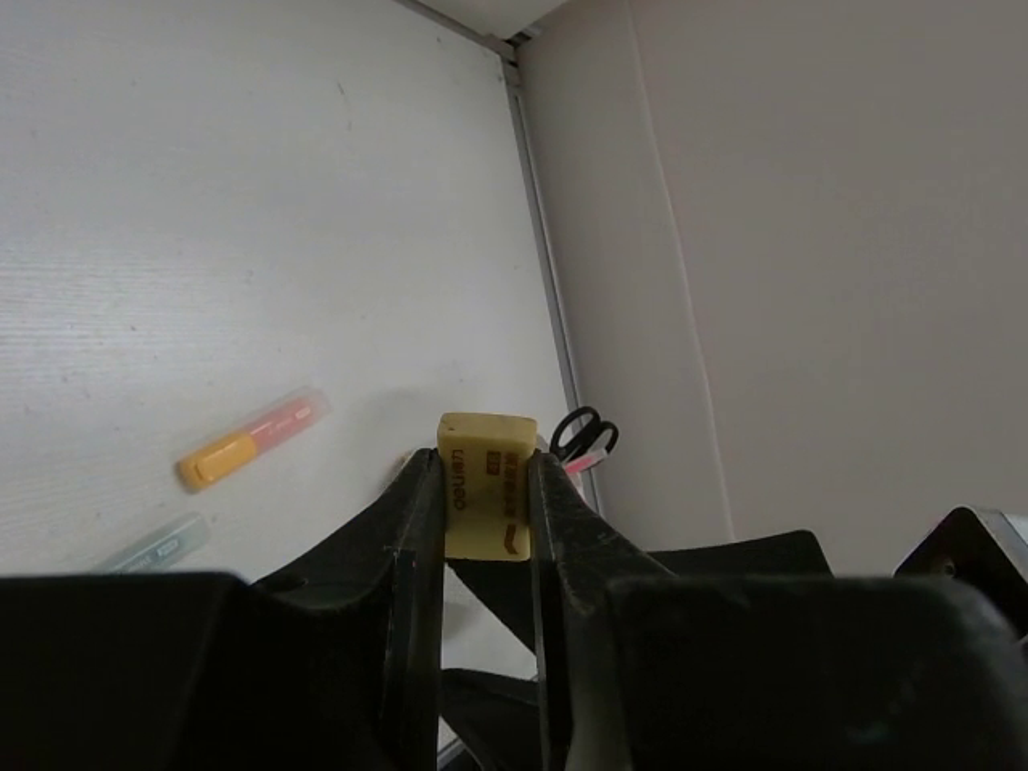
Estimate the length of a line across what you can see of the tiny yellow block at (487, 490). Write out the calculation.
Actual size: about 3.3 cm
Edges: (487, 413), (487, 559)
Size in pixels = 559 - 413 = 146 px
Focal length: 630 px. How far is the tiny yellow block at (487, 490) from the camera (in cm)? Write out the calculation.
Depth = focal length * actual size / size in pixels = 630 * 3.3 / 146 = 14.2 cm
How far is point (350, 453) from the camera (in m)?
0.50
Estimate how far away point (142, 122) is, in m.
0.41
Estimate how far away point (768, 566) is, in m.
0.20
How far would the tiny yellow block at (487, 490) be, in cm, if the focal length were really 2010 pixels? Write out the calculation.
Depth = focal length * actual size / size in pixels = 2010 * 3.3 / 146 = 45.4 cm
